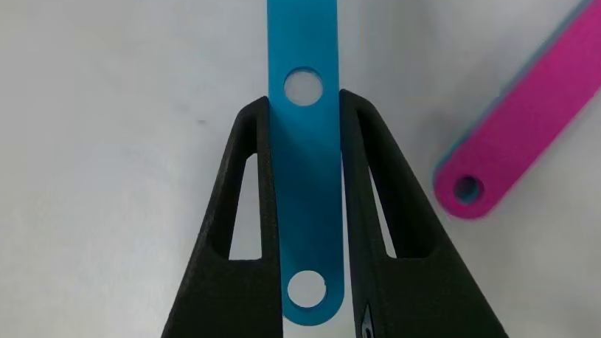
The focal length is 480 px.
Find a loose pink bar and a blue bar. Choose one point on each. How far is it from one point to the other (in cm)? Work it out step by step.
Loose pink bar: at (580, 60), depth ≈ 15.0 cm
Blue bar: at (302, 7), depth ≈ 13.1 cm
Difference in the image plane ≈ 9.0 cm
Depth difference = 15.0 - 13.1 = 1.9 cm
Distance = √(difference in the image plane² + depth difference²) = √(9.0² + 1.9²) = 9.2 cm
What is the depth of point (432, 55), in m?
0.17
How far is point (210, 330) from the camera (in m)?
0.08
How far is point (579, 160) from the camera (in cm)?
16.1
